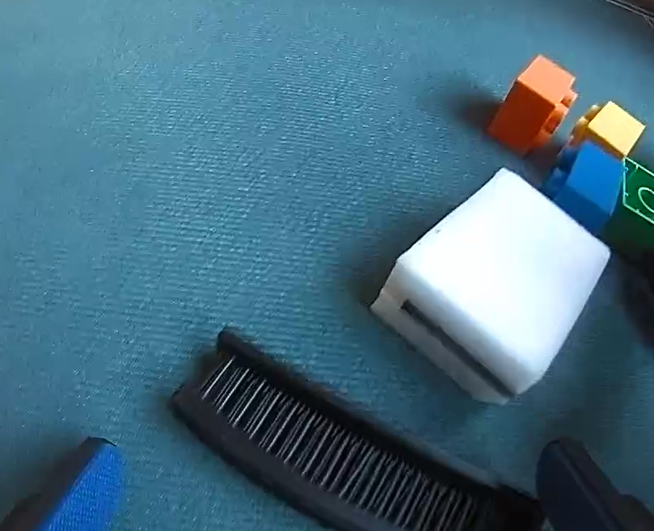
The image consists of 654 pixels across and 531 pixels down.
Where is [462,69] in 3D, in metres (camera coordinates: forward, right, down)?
(0.221, 0.065, -0.096)

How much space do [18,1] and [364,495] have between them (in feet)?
1.029

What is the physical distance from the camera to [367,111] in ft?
0.622

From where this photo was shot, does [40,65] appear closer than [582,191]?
No

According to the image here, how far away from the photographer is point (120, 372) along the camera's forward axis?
11.9 centimetres

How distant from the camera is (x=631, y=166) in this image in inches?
6.58

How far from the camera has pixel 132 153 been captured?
0.532 ft

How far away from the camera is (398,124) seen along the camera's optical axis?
0.618 feet

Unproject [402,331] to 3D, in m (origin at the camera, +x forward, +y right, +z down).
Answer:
(0.133, 0.021, 0.018)

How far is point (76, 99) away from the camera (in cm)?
17.6

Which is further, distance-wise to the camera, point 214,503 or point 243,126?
point 243,126

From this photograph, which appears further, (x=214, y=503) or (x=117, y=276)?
(x=117, y=276)

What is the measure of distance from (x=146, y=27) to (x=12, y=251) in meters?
0.136

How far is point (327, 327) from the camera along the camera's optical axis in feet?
0.441

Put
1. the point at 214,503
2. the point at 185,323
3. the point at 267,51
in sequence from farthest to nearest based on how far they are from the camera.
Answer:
1. the point at 267,51
2. the point at 185,323
3. the point at 214,503

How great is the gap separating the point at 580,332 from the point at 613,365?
1.7 cm

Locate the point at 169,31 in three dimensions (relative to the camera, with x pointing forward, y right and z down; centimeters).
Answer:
(20.9, -7.4, -11.2)

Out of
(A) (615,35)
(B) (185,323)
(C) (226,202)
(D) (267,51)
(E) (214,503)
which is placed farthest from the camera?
(A) (615,35)

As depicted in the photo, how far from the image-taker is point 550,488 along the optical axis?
0.312ft

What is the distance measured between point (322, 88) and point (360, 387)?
12.6 centimetres

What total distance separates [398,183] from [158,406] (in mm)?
107

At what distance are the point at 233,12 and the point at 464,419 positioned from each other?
215 millimetres

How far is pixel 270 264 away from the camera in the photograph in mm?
143
